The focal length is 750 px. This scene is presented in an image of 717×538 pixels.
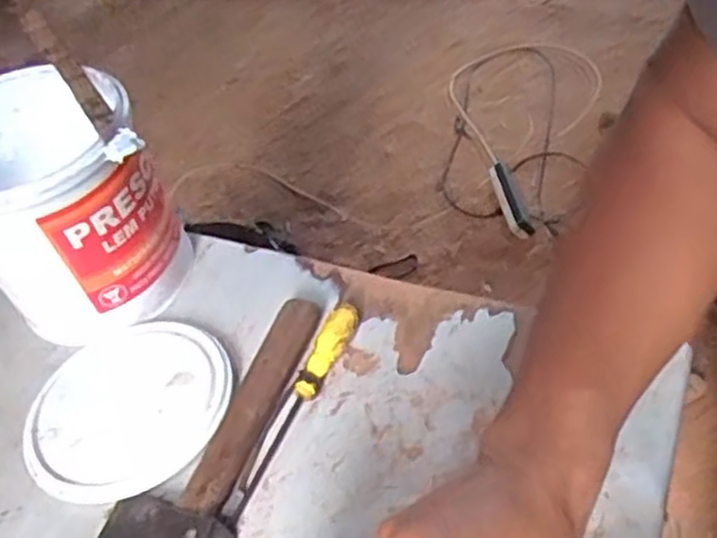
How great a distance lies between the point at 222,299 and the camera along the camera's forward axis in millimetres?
742

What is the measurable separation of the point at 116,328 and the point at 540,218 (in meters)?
1.131

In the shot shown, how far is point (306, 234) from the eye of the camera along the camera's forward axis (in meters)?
1.760

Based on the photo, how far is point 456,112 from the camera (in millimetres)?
1891

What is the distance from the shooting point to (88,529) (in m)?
0.599

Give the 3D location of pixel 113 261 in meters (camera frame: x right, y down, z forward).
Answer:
(-0.212, -0.006, 0.670)

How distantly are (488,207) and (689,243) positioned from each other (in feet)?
4.267

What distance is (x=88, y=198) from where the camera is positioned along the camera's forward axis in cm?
62.1

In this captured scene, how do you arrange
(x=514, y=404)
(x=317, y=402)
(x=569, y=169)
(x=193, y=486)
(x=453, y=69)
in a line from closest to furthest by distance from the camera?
1. (x=514, y=404)
2. (x=193, y=486)
3. (x=317, y=402)
4. (x=569, y=169)
5. (x=453, y=69)

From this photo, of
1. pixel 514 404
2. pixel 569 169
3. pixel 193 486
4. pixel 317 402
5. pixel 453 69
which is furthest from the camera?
pixel 453 69

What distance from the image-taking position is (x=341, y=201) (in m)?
1.826

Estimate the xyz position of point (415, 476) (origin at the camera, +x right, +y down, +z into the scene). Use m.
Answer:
(0.045, 0.161, 0.578)

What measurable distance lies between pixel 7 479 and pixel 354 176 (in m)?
1.325

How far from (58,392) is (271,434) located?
20.0 cm

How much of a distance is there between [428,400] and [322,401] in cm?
9.2

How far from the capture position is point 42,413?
2.171 feet

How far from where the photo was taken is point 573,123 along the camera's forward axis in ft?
5.834

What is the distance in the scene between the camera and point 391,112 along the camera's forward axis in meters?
1.963

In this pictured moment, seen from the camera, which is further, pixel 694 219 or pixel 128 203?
pixel 128 203

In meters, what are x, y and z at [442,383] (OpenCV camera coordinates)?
(0.071, 0.097, 0.633)

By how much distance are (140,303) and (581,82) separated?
146.9 cm

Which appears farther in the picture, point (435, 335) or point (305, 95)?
point (305, 95)

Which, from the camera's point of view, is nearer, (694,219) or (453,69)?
(694,219)
